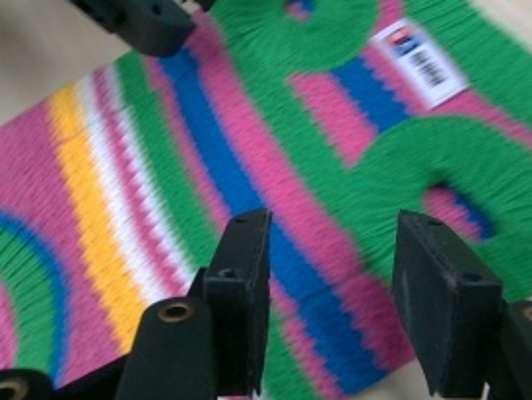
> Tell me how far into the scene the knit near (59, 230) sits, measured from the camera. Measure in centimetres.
16.5 cm.
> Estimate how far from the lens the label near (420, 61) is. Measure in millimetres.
152 mm.
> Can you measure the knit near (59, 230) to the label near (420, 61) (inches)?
6.0 in.
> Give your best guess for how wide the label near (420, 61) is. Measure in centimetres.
1.7 cm.
